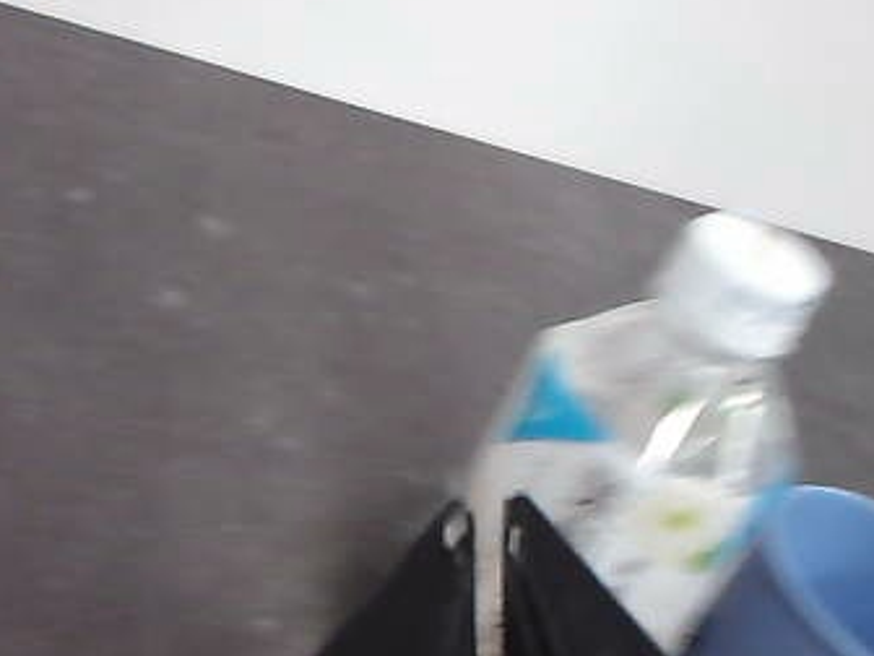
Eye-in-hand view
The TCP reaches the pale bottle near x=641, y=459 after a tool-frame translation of 1.2 inches right, 2.3 inches down and 4.5 inches forward.
